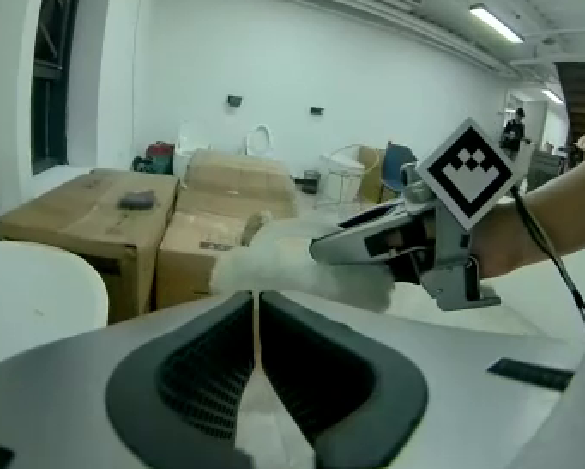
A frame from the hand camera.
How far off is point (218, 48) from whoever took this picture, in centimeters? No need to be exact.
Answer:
approximately 224 centimeters
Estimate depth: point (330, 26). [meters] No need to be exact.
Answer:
approximately 2.49 meters
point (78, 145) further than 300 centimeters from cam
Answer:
nope
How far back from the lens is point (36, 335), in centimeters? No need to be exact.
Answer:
approximately 33 centimeters
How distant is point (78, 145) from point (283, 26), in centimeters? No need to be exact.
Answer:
approximately 253 centimeters
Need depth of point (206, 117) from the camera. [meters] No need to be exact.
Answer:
approximately 2.56 meters
